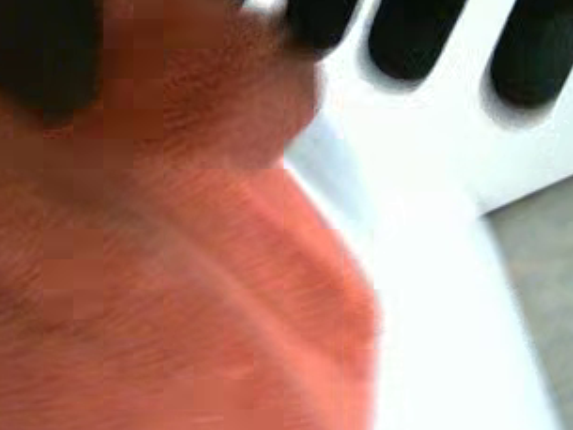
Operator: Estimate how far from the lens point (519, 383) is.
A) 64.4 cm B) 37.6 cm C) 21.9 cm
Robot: A)
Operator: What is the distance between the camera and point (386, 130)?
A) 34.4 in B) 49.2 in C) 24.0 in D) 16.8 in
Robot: C)
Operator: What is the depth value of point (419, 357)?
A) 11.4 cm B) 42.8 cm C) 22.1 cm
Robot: B)
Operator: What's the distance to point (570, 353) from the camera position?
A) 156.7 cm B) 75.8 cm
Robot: B)
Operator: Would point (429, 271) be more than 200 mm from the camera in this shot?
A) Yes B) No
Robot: A)
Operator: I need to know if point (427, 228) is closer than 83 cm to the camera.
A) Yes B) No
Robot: A)
